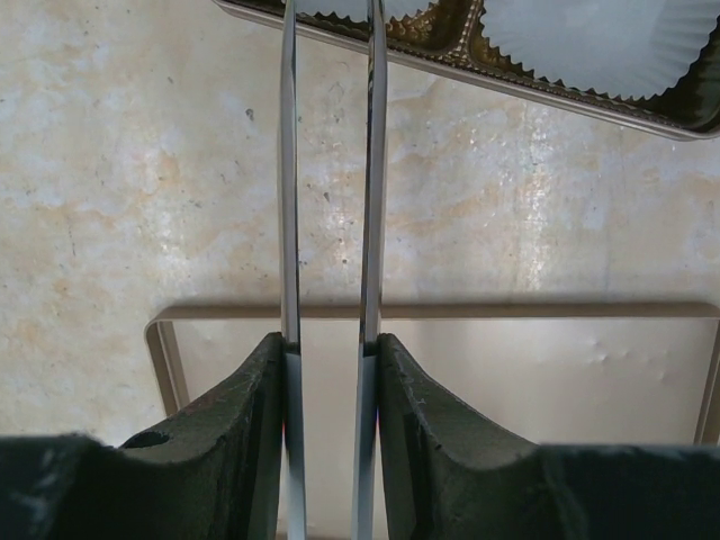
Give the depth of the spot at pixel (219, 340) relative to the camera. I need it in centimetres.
29.7 centimetres
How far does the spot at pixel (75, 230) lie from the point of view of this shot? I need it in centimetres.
28.3 centimetres
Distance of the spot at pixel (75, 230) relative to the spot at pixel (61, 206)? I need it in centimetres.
1.5 centimetres
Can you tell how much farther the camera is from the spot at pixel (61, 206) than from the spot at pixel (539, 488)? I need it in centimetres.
24.6 centimetres
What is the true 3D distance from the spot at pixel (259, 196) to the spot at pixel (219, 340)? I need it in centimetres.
9.6 centimetres
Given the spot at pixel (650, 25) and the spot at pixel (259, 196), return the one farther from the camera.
The spot at pixel (259, 196)
